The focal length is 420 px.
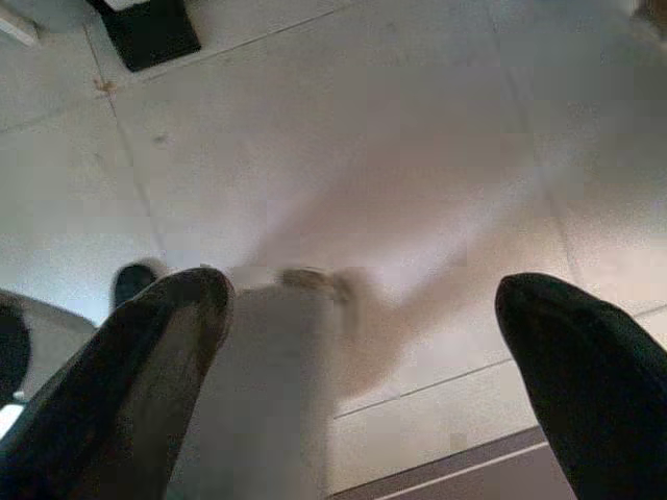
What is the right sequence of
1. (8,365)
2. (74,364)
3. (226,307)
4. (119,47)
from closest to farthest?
(74,364), (226,307), (8,365), (119,47)

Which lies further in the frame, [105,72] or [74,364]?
[105,72]

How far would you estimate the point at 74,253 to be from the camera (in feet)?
2.077

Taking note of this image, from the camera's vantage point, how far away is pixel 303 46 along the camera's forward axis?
594 mm

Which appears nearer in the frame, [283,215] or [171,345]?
[171,345]

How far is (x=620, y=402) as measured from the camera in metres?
0.064

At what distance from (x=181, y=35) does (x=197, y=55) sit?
31 mm

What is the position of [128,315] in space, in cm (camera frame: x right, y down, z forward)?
(-3.5, 1.2, 7.2)

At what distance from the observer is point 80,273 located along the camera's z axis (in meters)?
0.633

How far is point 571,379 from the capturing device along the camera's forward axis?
0.244ft

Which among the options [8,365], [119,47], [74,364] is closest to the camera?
[74,364]

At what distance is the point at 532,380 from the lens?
0.088m

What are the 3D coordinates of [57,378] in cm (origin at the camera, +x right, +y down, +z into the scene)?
(-4.2, 2.0, 6.3)

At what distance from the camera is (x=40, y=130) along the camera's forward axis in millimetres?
627

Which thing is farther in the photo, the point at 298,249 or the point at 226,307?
the point at 298,249

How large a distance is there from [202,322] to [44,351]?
30.3 centimetres

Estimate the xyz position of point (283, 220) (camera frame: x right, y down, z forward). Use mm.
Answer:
(-72, -38, 611)

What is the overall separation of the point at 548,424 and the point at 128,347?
0.259 feet

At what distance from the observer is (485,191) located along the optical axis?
0.601 metres

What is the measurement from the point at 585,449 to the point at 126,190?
662 mm

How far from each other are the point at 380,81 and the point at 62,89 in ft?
1.548

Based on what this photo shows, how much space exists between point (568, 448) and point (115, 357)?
0.263 ft

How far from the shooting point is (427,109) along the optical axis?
59.5 cm
